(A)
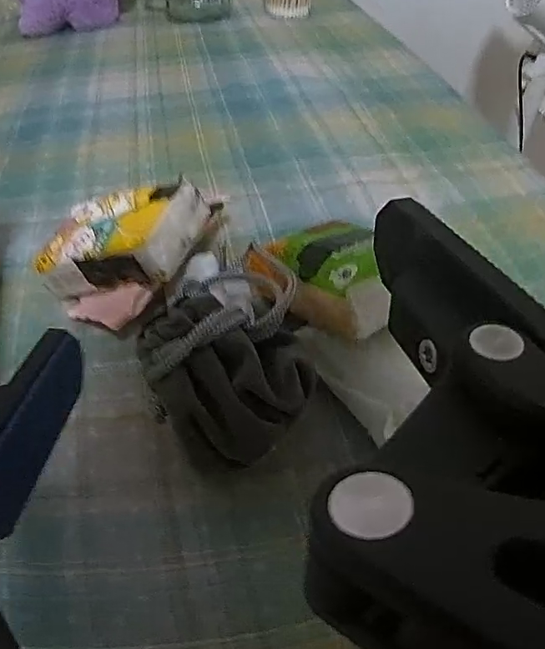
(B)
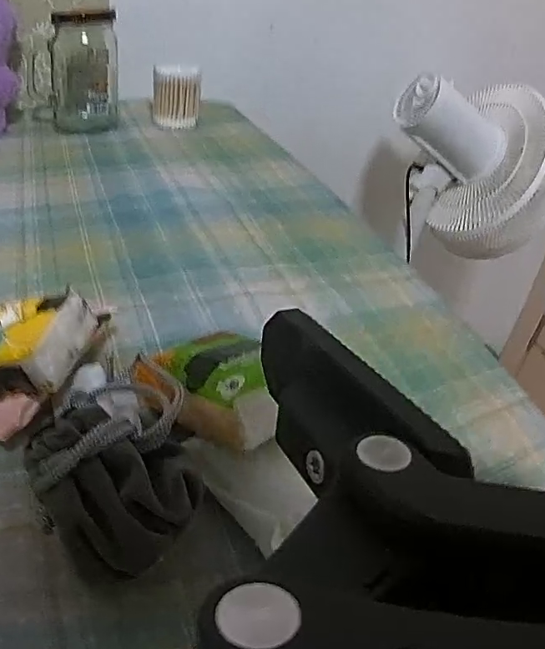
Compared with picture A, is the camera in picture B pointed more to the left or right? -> right
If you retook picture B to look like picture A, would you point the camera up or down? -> down
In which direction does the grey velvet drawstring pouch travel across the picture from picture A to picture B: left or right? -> left
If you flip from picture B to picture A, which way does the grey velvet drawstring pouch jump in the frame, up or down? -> up
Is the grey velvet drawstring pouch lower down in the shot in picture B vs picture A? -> yes
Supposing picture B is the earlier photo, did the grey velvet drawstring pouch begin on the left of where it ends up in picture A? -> yes
